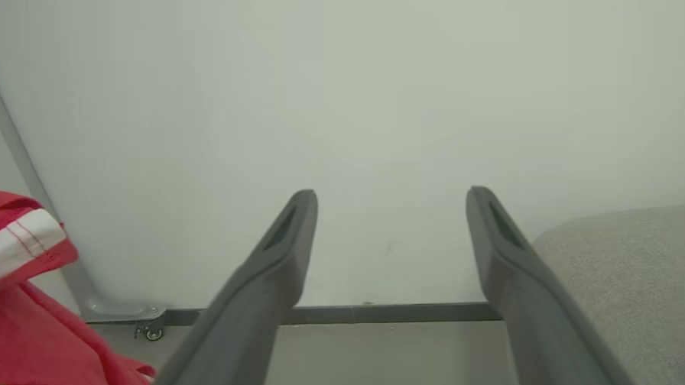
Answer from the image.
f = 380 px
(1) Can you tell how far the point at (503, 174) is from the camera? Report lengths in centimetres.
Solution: 65cm
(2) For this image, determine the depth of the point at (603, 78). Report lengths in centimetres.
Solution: 55cm
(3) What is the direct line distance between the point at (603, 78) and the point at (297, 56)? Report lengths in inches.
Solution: 19in
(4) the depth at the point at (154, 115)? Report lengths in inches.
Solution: 30in
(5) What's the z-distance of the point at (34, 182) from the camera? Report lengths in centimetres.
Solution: 89cm
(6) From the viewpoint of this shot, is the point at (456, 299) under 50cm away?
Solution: no
